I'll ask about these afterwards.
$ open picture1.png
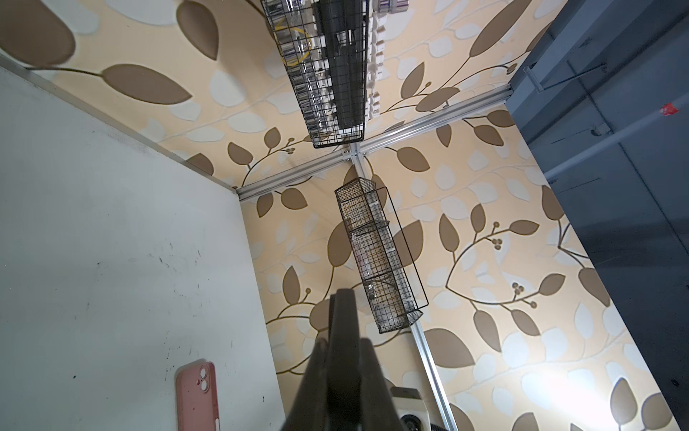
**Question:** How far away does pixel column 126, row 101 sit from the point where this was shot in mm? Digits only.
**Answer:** 411

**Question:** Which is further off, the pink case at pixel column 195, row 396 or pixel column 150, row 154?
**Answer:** pixel column 150, row 154

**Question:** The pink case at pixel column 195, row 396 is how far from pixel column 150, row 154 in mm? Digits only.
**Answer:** 417

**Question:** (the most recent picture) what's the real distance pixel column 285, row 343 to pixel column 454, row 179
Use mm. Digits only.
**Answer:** 718

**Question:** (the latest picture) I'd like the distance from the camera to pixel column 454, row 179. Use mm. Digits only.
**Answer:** 773

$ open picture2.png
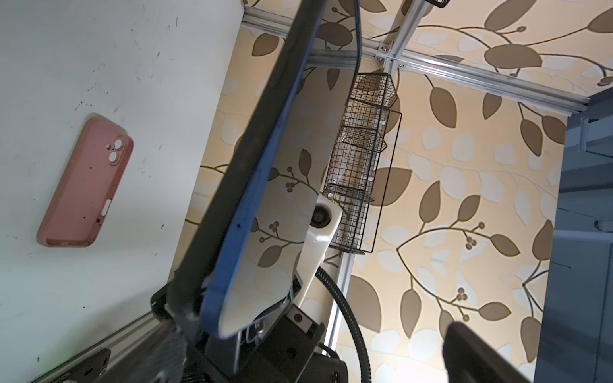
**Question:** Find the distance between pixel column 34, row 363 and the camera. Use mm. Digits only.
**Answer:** 340

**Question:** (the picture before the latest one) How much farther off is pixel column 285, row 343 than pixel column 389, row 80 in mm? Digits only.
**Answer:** 150

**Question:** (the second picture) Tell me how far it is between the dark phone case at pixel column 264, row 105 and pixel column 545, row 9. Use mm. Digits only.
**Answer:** 700

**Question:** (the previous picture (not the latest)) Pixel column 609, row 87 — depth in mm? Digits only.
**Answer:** 2267

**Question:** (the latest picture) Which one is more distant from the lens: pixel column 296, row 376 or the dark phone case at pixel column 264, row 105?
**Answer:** pixel column 296, row 376

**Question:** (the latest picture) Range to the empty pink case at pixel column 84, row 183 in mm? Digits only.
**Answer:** 341

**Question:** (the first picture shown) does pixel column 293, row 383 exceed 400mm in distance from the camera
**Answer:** yes

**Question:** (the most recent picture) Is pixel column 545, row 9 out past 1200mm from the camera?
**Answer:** no

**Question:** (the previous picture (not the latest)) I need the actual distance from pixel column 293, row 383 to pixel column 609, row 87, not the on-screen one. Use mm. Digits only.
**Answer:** 3475

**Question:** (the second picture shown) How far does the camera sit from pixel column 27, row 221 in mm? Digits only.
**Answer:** 290

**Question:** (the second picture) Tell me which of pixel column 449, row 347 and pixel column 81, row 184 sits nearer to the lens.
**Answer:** pixel column 449, row 347

